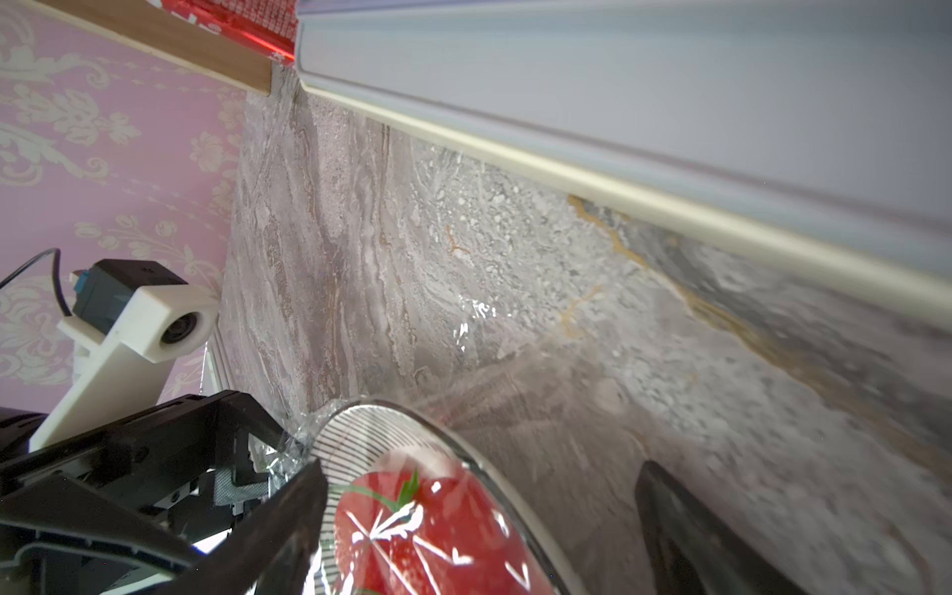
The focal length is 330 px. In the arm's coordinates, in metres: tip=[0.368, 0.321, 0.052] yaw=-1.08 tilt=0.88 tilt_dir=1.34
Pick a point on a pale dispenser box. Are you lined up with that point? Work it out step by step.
Pale dispenser box: pixel (618, 102)
Spot straight below the gripper: (547, 446)
Error right in the picture ≈ 0.050 m
Error up in the picture ≈ 0.072 m
Picture right, in the arm's axes = (cos(yaw), sin(yaw)) = (cos(-1.08), sin(-1.08)) = (0.471, -0.882)
Picture up, in the arm's axes = (-sin(yaw), cos(yaw)) = (0.882, 0.471)
Move = error right × picture right + error up × picture up = 0.050 × (0.471, -0.882) + 0.072 × (0.882, 0.471) = (0.087, -0.010) m
New position = tip + move = (0.368, 0.321) + (0.087, -0.010) = (0.455, 0.311) m
Length of the move = √(0.087² + (-0.010)²) = 0.088 m
Lined up (within 0.02 m)? 0.088 ≥ 0.02, so no
